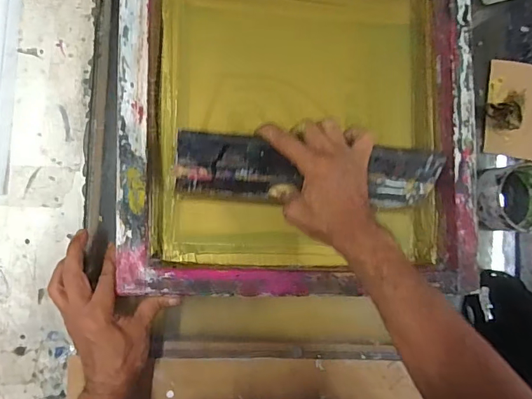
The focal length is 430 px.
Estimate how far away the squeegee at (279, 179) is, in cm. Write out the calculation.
Edge pixels: (175, 162), (436, 181)
Physical size ≈ 28.5 cm
Size in the image = √((436 - 175)² + (181 - 162)²) = 262 px
Distance from the camera = focal length × physical size / size in the image = 430 × 28.5 / 262 = 46.8 cm
